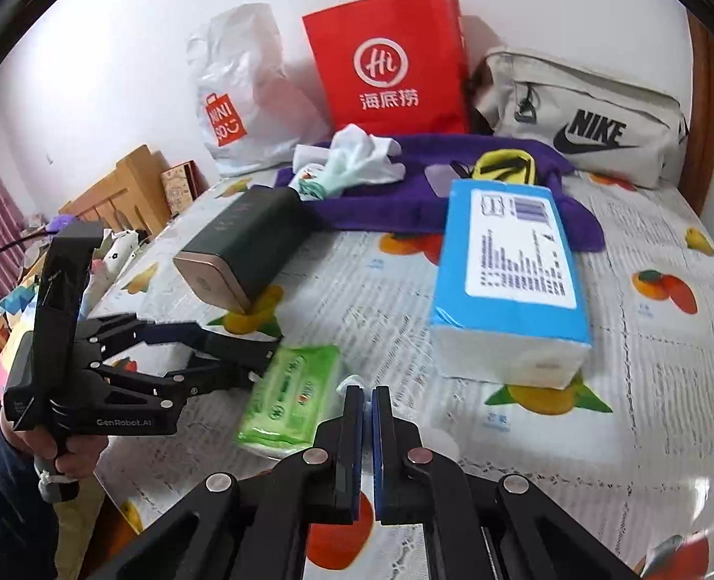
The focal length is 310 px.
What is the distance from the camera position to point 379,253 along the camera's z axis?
0.936ft

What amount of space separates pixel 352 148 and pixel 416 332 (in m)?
0.248

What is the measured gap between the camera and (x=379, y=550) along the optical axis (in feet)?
0.384

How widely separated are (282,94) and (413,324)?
452 millimetres

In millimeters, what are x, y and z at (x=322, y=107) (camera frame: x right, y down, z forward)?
(-68, -352, 518)

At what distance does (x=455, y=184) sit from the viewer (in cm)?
23.8

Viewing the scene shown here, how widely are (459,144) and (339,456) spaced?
43.7 centimetres

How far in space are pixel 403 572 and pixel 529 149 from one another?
18.20 inches

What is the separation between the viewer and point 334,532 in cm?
12.9

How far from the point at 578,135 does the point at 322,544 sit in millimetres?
519

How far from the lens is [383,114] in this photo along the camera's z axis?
44.4 centimetres

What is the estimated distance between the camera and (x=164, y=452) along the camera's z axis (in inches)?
6.95

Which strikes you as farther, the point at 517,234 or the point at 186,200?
the point at 186,200

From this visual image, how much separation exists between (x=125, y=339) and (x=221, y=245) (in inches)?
4.44

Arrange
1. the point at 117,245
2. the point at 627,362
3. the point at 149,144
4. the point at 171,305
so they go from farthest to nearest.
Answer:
1. the point at 117,245
2. the point at 149,144
3. the point at 171,305
4. the point at 627,362

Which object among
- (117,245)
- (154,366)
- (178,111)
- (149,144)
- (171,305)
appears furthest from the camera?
(117,245)

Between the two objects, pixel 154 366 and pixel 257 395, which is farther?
pixel 154 366

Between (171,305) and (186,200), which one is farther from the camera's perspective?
(186,200)

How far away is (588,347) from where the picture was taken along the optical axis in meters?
0.122

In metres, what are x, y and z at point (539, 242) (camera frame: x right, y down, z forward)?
(0.115, -0.032, 0.170)

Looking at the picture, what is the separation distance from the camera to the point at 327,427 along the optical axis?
0.292 ft

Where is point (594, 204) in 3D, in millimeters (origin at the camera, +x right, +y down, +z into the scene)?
(288, -112, 286)

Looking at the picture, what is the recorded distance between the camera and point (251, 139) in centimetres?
47.4
